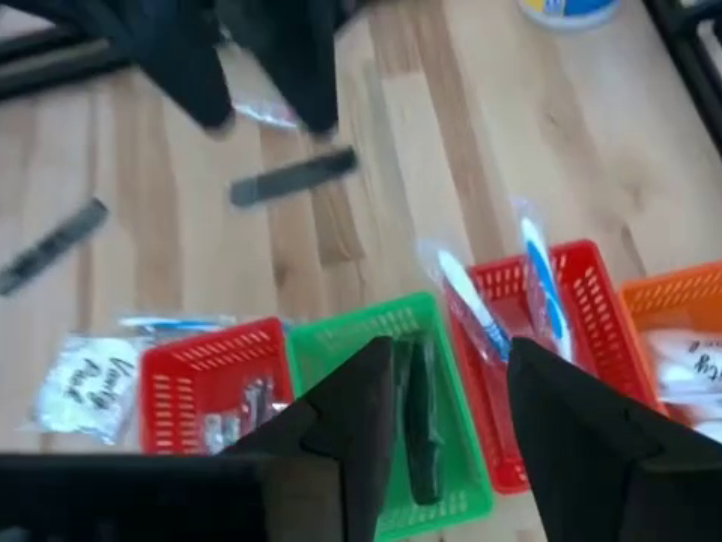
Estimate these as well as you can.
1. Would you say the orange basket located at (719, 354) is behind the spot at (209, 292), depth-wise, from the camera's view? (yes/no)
No.
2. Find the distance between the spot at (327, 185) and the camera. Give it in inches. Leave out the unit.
18.2
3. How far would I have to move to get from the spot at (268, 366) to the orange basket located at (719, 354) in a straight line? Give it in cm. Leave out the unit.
32.9
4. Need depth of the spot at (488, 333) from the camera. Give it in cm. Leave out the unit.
33.9
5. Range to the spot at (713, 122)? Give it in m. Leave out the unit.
0.389
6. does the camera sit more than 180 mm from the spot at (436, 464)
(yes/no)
Yes.
